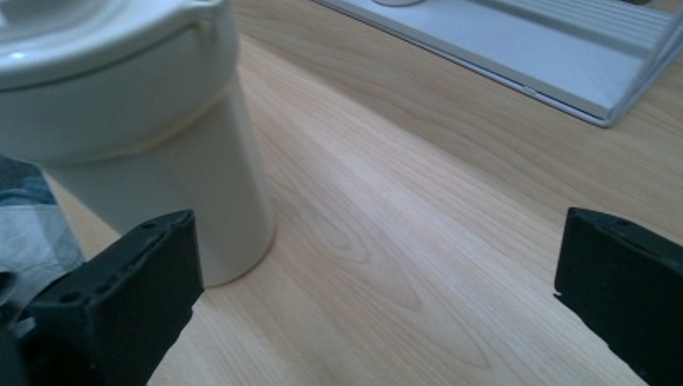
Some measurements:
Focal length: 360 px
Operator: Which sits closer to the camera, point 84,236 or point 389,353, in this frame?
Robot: Point 389,353.
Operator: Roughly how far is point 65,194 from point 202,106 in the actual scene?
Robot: 7.8 in.
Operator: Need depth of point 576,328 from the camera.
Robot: 6.7 in.
